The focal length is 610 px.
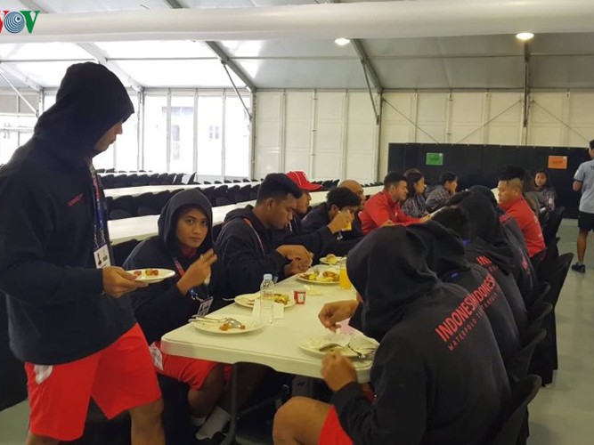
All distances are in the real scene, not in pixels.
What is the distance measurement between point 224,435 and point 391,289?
52.6 inches

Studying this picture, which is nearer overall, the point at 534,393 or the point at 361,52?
the point at 534,393

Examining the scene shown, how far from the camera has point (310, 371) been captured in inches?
79.6

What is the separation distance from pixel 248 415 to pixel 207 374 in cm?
48

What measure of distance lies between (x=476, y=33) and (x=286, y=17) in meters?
2.74

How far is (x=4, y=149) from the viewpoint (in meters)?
19.4

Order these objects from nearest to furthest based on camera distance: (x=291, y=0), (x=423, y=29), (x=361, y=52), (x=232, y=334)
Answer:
(x=232, y=334) < (x=423, y=29) < (x=291, y=0) < (x=361, y=52)

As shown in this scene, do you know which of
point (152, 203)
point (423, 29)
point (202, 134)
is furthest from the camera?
point (202, 134)

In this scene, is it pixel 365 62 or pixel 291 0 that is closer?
pixel 291 0

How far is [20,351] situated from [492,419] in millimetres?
1447

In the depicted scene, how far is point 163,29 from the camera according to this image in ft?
31.4

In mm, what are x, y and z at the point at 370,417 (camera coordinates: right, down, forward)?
(205, 549, 1711)

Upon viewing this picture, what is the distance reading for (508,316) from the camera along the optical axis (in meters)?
2.47

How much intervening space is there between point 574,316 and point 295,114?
39.5ft

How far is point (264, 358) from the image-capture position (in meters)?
2.10

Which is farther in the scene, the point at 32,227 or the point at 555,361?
the point at 555,361

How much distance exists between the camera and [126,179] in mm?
11768

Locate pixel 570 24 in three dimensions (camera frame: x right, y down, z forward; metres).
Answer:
(3.53, -2.56, 7.83)

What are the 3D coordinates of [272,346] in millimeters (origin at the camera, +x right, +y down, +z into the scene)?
(-86, 444, 2184)

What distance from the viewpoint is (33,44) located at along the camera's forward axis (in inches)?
599

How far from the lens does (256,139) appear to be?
675 inches

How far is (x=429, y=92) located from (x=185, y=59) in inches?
243

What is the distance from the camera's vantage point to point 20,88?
18.8 metres
